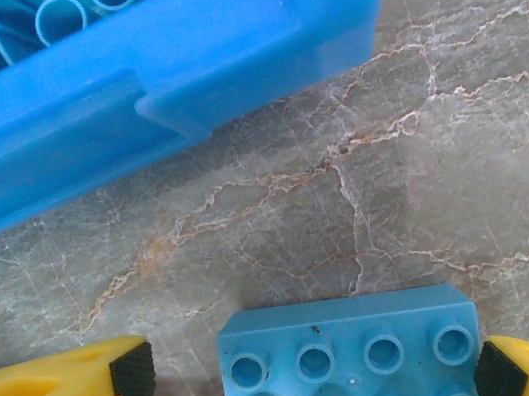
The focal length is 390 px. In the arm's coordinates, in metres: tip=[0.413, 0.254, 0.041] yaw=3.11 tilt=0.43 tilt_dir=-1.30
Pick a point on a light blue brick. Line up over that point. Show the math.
Light blue brick: pixel (350, 365)
Going straight down, the gripper lands at: (317, 348)
Gap right in the image ~ 0.007 m
Gap up in the image ~ -0.005 m
Image right, in the arm's axes = (cos(yaw), sin(yaw)) = (cos(3.11), sin(3.11)) = (-1.000, 0.032)
Image up, in the arm's axes = (-sin(yaw), cos(yaw)) = (-0.032, -1.000)
Move = gap right * image right + gap up * image up = 0.007 * (-1.000, 0.032) + (-0.005) * (-0.032, -1.000) = (-0.007, 0.005) m
Goal = tip + move = (0.413, 0.254) + (-0.007, 0.005) = (0.406, 0.259) m
Distance to move = sqrt((-0.007)**2 + 0.005**2) = 0.009 m
Lined up before moving (within 0.02 m)? 0.009 < 0.02, so yes
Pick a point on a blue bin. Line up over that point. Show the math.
Blue bin: pixel (189, 61)
Going straight down, the gripper lands at: (317, 348)
Gap right in the image ~ -0.016 m
Gap up in the image ~ 0.060 m
Image right, in the arm's axes = (cos(yaw), sin(yaw)) = (cos(3.11), sin(3.11)) = (-1.000, 0.032)
Image up, in the arm's axes = (-sin(yaw), cos(yaw)) = (-0.032, -1.000)
Move = gap right * image right + gap up * image up = -0.016 * (-1.000, 0.032) + 0.060 * (-0.032, -1.000) = (0.014, -0.061) m
Goal = tip + move = (0.413, 0.254) + (0.014, -0.061) = (0.427, 0.193) m
Distance to move = sqrt(0.014**2 + (-0.061)**2) = 0.063 m
Lined up before moving (within 0.02 m)? 0.063 >= 0.02, so no
